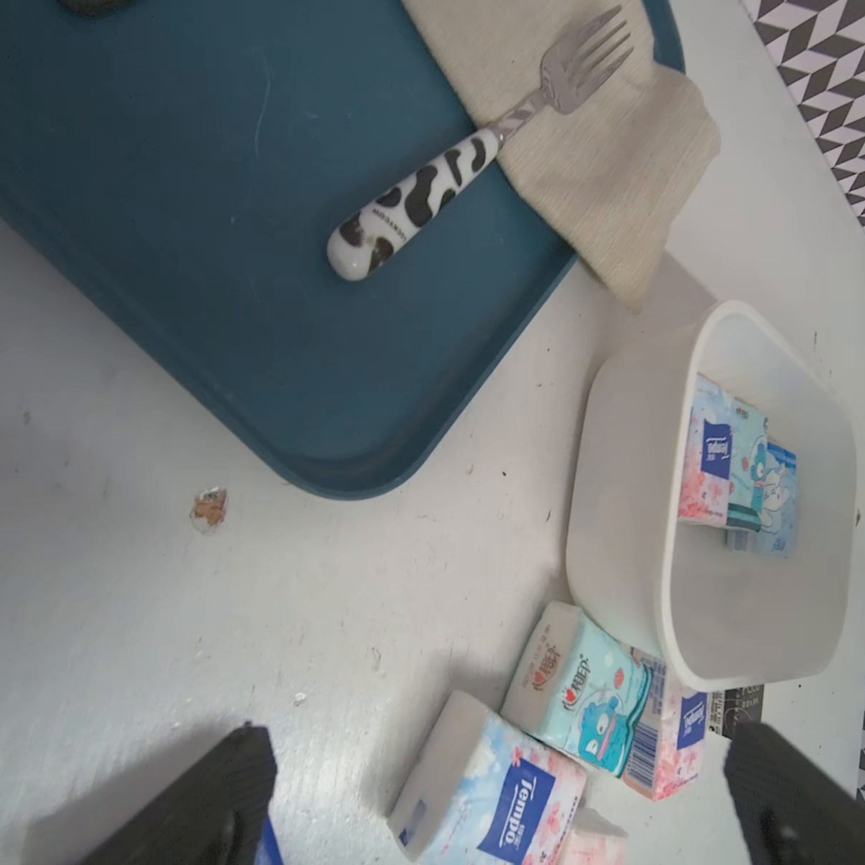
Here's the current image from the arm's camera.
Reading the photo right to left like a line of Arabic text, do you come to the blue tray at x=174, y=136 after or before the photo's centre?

after

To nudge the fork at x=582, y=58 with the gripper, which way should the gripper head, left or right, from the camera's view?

right

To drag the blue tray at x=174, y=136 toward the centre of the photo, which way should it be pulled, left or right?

right

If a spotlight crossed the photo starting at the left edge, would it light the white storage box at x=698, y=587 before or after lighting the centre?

after

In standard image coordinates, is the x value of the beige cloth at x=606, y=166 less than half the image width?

no

